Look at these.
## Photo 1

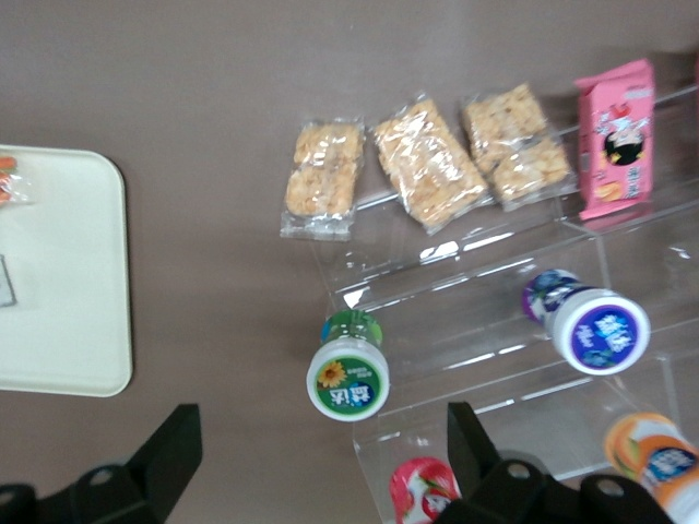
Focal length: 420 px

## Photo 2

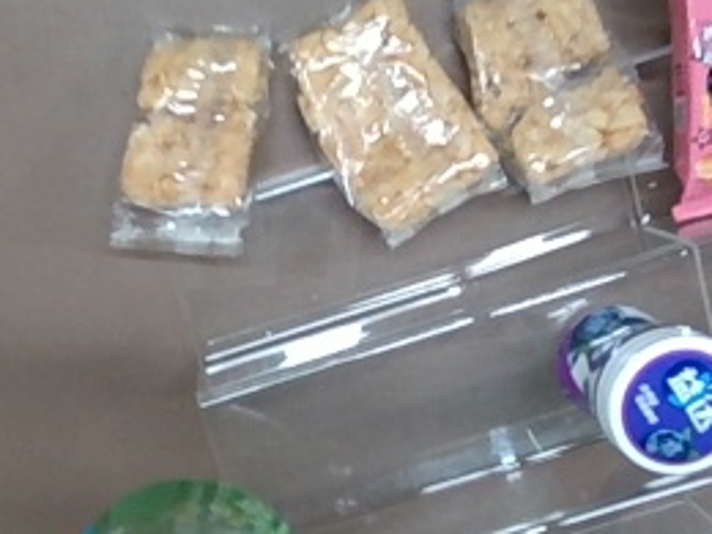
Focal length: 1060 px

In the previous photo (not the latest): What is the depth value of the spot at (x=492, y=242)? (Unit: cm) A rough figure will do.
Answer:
~42 cm.
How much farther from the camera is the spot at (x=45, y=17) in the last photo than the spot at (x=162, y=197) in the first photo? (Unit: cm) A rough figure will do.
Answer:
11 cm.
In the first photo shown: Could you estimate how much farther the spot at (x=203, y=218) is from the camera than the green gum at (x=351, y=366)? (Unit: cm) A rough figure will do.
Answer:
~15 cm.
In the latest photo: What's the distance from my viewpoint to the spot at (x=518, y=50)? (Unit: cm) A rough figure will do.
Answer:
~52 cm.
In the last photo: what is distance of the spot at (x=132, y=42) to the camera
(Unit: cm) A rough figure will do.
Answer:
~54 cm.
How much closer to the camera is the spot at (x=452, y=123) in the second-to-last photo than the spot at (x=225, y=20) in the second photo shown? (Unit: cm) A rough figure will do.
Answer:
14 cm.
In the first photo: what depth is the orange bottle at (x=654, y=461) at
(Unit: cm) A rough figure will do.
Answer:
~26 cm.
